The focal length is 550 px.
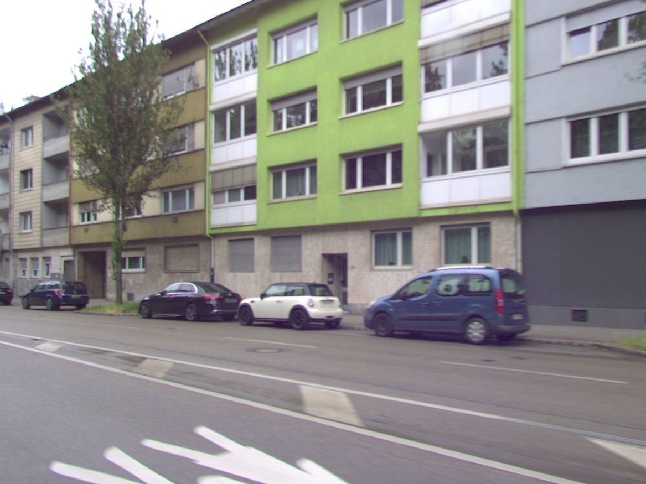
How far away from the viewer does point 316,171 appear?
21948mm

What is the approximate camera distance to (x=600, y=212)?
15.0 metres

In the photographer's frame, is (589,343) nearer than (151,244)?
Yes

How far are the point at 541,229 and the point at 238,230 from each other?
1375cm

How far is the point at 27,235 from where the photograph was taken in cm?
4057

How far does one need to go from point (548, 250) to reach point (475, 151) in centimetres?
469

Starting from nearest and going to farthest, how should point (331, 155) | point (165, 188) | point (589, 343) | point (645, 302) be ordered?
point (589, 343), point (645, 302), point (331, 155), point (165, 188)

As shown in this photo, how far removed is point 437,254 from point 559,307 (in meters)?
4.47

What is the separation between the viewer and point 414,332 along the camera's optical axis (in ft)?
44.3

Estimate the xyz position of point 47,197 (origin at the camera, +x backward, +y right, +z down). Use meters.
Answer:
(-38.44, -18.21, -2.86)

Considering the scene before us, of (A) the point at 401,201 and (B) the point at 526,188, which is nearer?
(B) the point at 526,188

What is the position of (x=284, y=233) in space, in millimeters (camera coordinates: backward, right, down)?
(-23674, -1607, -349)

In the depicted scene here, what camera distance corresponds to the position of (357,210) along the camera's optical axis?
20486 millimetres

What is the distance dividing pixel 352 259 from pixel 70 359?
12.3 meters

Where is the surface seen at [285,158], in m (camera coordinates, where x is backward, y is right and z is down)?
(-23.24, -1.49, -3.35)

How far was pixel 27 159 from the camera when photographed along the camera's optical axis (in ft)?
133

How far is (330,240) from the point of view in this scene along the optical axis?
21.9 meters

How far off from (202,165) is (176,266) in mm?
5515

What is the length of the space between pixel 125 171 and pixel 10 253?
24056 mm

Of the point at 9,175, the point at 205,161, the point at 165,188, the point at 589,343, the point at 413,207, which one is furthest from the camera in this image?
the point at 9,175

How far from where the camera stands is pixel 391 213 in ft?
63.8

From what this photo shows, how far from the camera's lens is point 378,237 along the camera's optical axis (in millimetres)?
20809

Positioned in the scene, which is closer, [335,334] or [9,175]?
[335,334]
